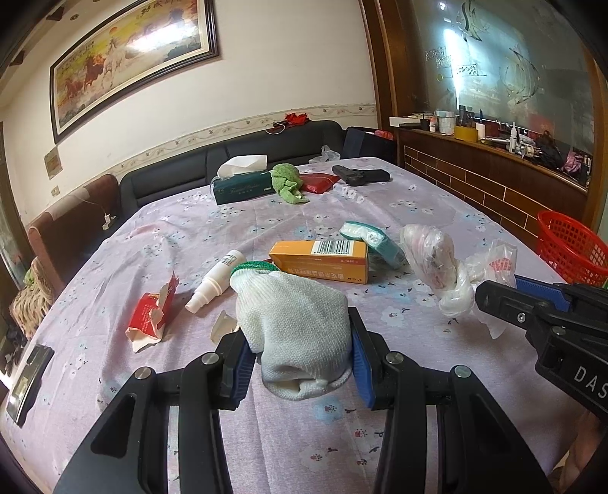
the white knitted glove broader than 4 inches No
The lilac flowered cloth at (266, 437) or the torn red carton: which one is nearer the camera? Between the lilac flowered cloth at (266, 437) and the torn red carton, the one that comes first in depth is the lilac flowered cloth.
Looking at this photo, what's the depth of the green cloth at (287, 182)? From the lens, the green cloth at (287, 182) is about 19.7 inches away.
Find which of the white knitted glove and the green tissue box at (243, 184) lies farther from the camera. From the camera's viewpoint, the farther of the white knitted glove and the green tissue box at (243, 184) is the green tissue box.
